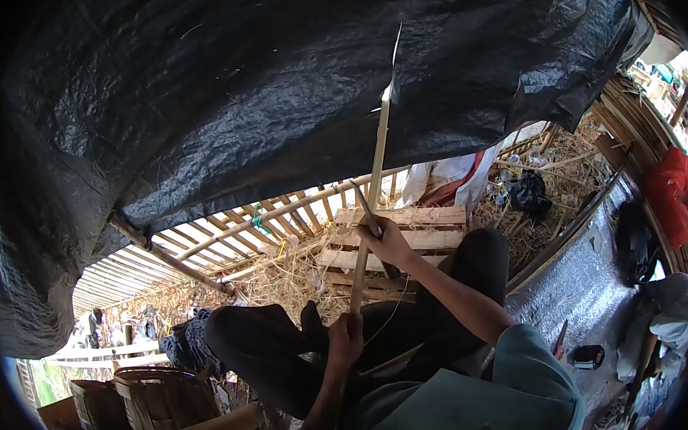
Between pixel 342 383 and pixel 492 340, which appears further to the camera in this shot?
pixel 342 383

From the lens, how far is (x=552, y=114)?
92.5 centimetres

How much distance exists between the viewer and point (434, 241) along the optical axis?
38.01 inches

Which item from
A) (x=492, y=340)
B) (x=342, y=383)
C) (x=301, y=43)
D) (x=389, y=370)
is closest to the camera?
(x=492, y=340)

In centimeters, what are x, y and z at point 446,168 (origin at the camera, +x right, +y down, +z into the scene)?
(49.2, -22.0, 108.2)

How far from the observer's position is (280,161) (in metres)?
0.700

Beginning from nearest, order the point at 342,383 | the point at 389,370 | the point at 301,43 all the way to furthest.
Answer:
1. the point at 342,383
2. the point at 301,43
3. the point at 389,370

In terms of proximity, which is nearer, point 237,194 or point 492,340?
point 492,340

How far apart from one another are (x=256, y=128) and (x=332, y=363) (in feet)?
1.912

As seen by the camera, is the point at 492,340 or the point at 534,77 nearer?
the point at 492,340

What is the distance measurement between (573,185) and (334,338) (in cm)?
210.6

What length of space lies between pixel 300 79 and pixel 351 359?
627 millimetres

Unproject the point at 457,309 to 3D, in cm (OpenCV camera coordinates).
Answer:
(19.4, 16.4, 36.5)

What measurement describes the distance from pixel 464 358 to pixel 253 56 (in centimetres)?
78.5

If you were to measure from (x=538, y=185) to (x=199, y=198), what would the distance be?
1878 mm

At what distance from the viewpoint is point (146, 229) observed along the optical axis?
80.1 cm

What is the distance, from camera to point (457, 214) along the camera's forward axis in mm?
994

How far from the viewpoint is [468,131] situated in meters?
0.818

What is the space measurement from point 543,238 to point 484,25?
4.414ft

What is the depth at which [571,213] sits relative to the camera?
119.8cm

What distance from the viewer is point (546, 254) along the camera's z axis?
2.113 feet

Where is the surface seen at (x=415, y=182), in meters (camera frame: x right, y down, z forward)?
(0.352, -0.161, 1.167)

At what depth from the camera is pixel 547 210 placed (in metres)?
1.235
